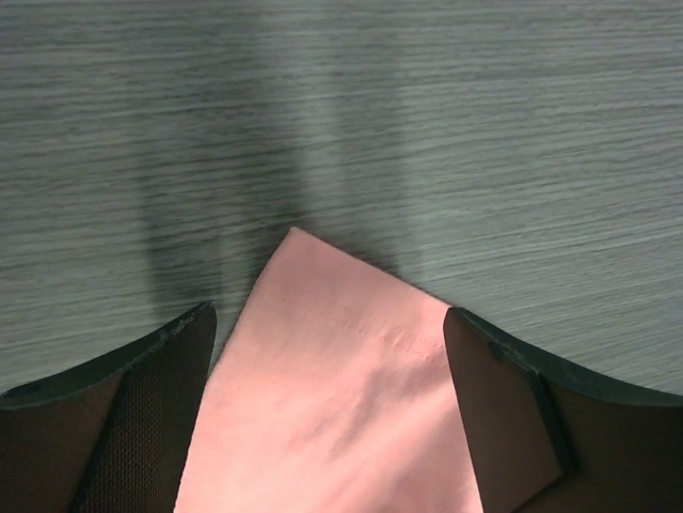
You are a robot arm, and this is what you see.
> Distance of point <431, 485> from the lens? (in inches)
7.5
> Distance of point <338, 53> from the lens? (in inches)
5.4
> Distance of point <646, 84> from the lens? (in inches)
6.9
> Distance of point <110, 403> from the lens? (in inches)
3.1
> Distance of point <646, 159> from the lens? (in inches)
7.3
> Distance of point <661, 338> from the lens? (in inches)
8.9
